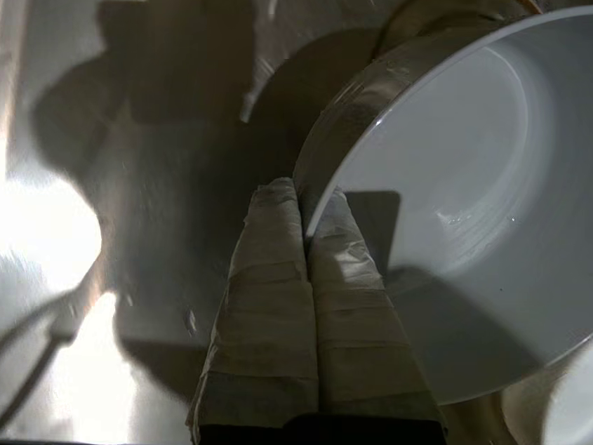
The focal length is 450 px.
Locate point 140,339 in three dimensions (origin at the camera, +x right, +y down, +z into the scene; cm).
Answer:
(-8.1, 6.1, 22.7)

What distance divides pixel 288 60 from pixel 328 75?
0.074 feet

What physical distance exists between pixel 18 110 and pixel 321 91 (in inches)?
5.82

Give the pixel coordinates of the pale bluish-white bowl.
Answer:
[504,193]

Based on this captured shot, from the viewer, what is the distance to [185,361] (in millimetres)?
240

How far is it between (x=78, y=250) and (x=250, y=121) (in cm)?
10.8

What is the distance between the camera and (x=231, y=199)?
23.4 centimetres

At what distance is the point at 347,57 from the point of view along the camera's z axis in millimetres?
237

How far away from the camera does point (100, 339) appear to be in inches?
8.74

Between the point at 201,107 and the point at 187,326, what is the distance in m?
0.114

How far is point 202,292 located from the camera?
236 mm

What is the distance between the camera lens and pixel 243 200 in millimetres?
238

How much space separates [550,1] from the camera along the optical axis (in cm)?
26.5

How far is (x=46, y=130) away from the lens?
7.98 inches

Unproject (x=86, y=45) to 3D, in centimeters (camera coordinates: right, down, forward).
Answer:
(-9.9, -8.3, 20.4)
